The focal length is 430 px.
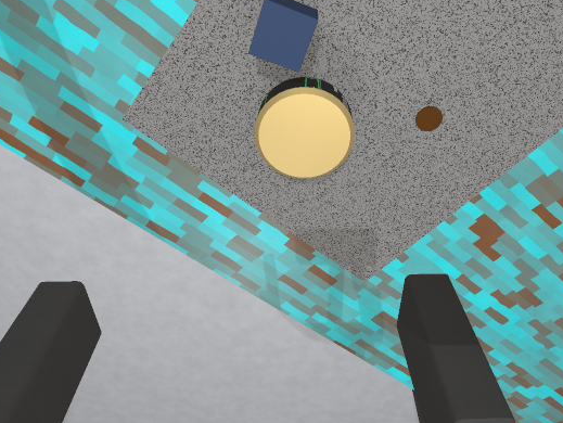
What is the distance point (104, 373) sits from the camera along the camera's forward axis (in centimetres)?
207.9

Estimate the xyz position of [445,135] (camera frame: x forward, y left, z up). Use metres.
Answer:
(0.385, -0.150, 0.070)

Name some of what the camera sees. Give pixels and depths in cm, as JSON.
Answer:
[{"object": "cube", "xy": [283, 31], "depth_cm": 30.4}, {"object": "coin", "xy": [429, 118], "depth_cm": 37.5}, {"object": "can", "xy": [304, 128], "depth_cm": 35.2}]

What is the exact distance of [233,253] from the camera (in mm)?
481

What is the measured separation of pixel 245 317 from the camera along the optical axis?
1805mm

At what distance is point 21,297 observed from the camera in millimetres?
1807

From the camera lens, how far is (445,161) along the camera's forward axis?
400 millimetres

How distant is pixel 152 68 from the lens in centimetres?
36.6

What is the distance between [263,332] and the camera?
185.4 centimetres

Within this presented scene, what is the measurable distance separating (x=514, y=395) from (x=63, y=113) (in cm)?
66.6

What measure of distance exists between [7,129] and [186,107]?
0.571 feet

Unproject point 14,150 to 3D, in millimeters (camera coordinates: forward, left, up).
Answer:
(421, 257, 60)

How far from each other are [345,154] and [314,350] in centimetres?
168.0

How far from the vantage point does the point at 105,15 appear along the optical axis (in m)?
0.344
